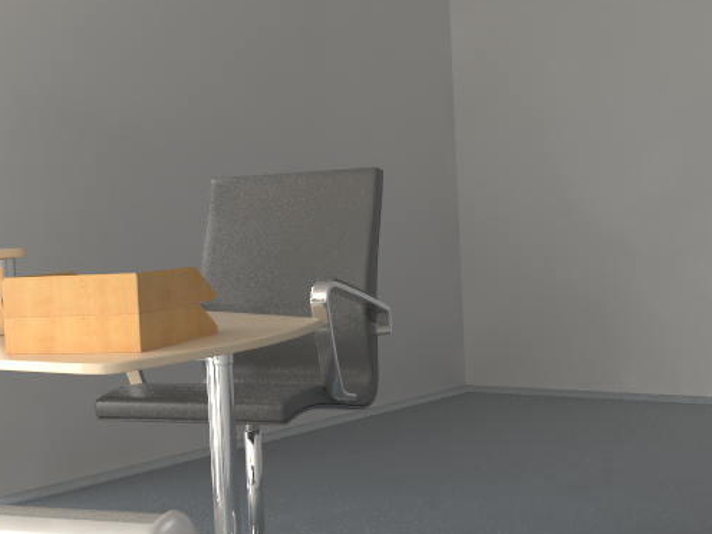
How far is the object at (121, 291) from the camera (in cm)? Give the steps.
Edge pixels: (2, 299), (212, 287)
Actual size ≈ 33.7 cm
Apparent size = √((212 - 2)² + (299 - 287)²) = 210 px
Focal length ≈ 1270 px
Distance from the camera = focal length · actual size / apparent size = 1270 · 33.7 / 210 = 203.8 cm
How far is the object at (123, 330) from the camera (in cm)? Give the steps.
Edge pixels: (5, 339), (216, 324)
Actual size ≈ 34.0 cm
Apparent size = √((216 - 5)² + (339 - 324)²) = 212 px
Distance from the camera = focal length · actual size / apparent size = 1270 · 34.0 / 212 = 203.7 cm
